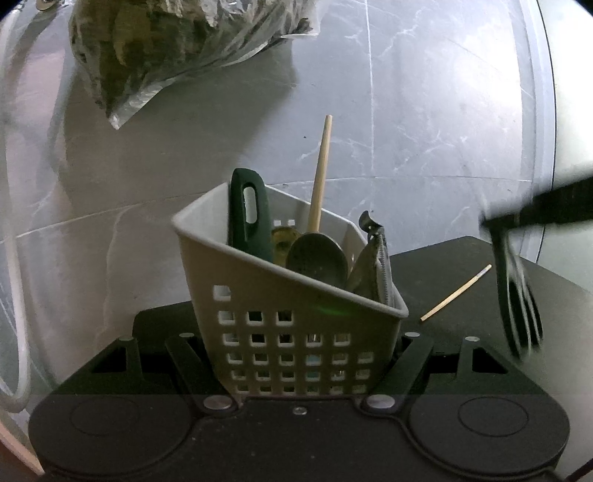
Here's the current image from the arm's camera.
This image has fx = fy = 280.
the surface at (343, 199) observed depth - 0.404 m.
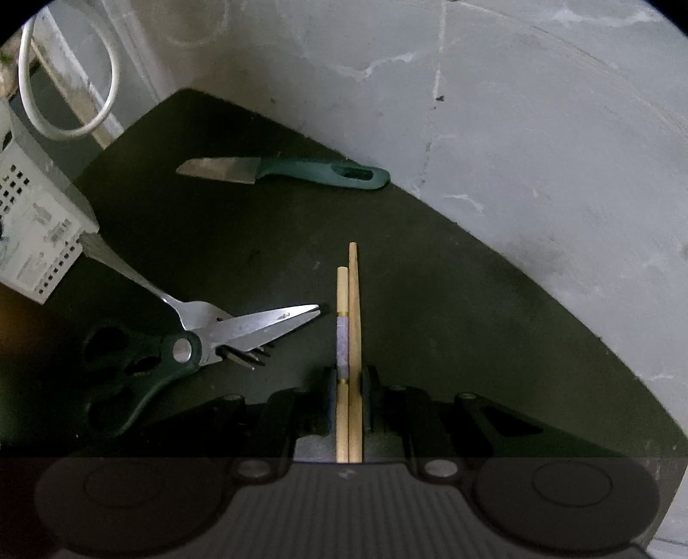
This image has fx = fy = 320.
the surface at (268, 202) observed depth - 0.235 m.
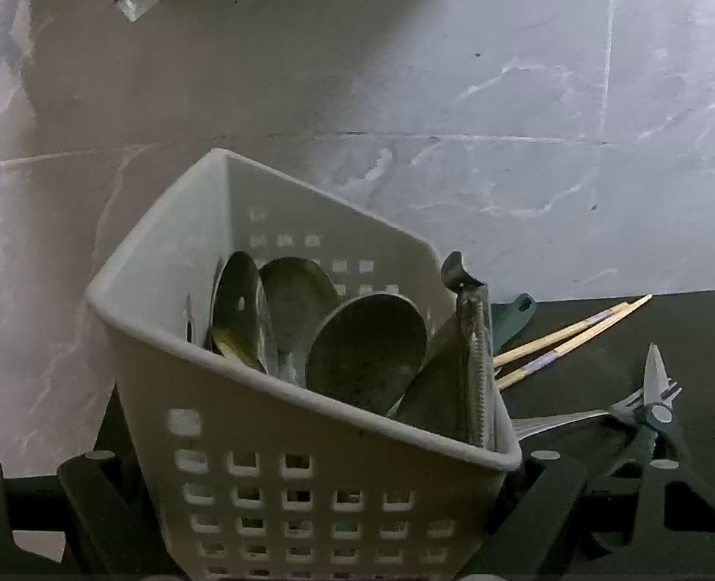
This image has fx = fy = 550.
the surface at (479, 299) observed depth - 0.148 m.
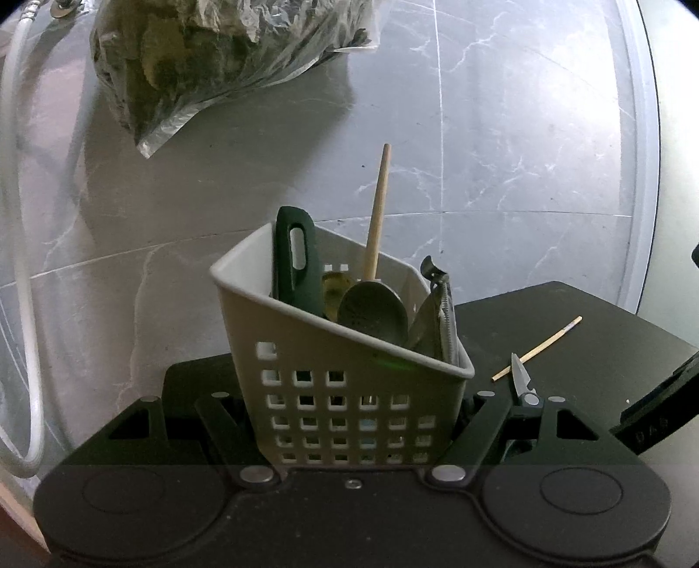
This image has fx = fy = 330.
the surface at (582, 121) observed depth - 0.466 m.
